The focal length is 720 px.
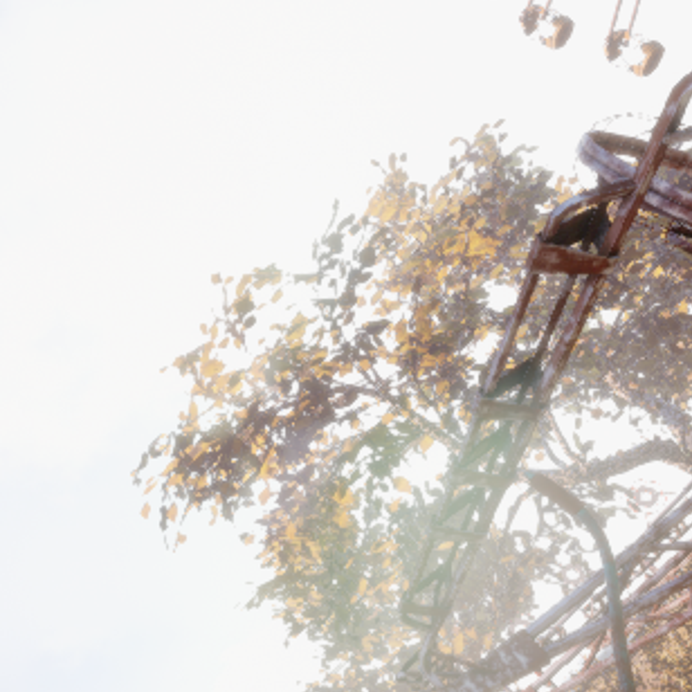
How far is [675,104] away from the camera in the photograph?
1647 millimetres

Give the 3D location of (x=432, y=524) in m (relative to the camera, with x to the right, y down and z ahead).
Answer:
(0.28, 0.63, 2.49)

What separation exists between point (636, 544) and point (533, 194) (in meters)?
46.2

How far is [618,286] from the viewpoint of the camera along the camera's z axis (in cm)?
4187

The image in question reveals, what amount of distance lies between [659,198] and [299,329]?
94.8 feet

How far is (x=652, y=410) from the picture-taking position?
41979 millimetres

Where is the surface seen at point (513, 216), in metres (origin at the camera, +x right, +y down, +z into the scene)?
(10.21, -7.80, 49.09)

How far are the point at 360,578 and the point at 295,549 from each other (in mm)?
28189

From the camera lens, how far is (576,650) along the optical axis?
16.8ft

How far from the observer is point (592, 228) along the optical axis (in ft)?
6.56

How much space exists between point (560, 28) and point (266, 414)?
28.8 meters

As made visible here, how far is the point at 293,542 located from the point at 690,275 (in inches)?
1349

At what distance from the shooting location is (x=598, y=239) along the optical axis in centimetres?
200

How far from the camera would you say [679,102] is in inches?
64.5

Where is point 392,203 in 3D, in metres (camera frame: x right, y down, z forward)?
(2.73, -9.49, 52.50)

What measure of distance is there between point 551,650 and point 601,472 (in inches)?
1384

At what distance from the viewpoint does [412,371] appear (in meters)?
34.0

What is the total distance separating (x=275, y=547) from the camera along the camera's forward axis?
5773 centimetres
